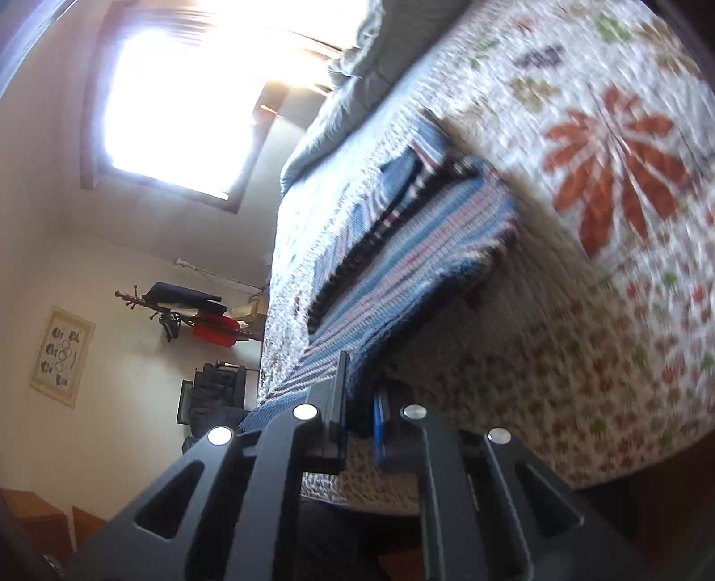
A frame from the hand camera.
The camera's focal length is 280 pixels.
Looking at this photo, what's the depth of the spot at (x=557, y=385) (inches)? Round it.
6 inches
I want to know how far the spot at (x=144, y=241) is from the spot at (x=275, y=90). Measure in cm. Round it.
215 centimetres
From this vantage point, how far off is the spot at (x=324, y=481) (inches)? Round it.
17 inches
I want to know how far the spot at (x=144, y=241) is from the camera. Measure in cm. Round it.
232 centimetres
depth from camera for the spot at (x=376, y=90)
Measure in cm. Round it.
73 centimetres
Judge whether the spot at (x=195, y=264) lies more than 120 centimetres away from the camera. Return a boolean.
true
